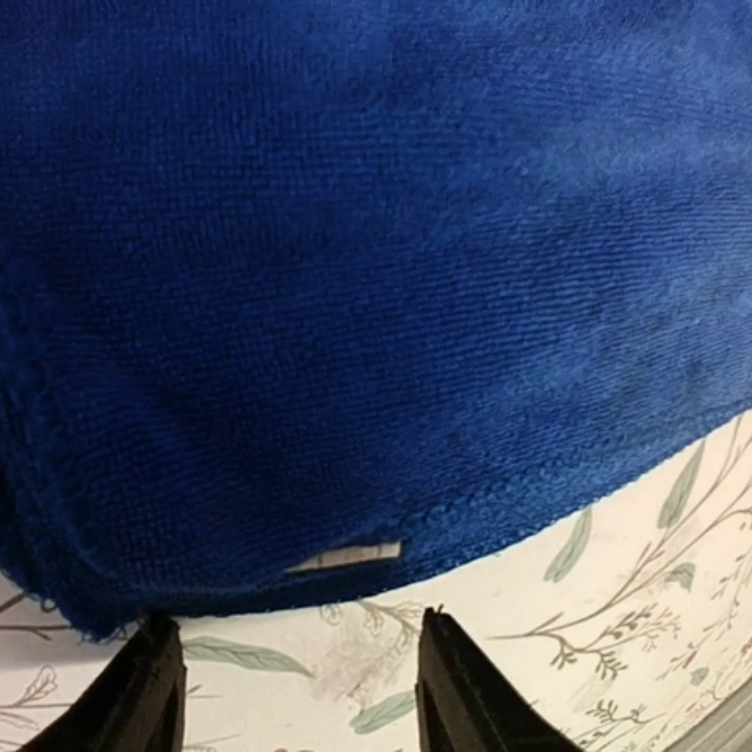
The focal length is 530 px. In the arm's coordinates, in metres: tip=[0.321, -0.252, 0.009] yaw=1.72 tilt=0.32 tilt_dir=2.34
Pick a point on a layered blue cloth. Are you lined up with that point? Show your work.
Layered blue cloth: at (267, 282)
Spot straight below the gripper: (291, 615)
Error right in the picture ≈ -0.006 m
Error up in the picture ≈ 0.067 m
Picture right, in the arm's axes = (cos(yaw), sin(yaw)) = (cos(1.72), sin(1.72)) = (-0.149, 0.989)
Picture up, in the arm's axes = (-sin(yaw), cos(yaw)) = (-0.989, -0.149)
Move = error right × picture right + error up × picture up = -0.006 × (-0.149, 0.989) + 0.067 × (-0.989, -0.149) = (-0.065, -0.016) m
Goal = tip + move = (0.321, -0.252) + (-0.065, -0.016) = (0.256, -0.268) m
Length of the move = √((-0.065)² + (-0.016)²) = 0.067 m
Lined up (within 0.02 m)? 0.067 ≥ 0.02, so no
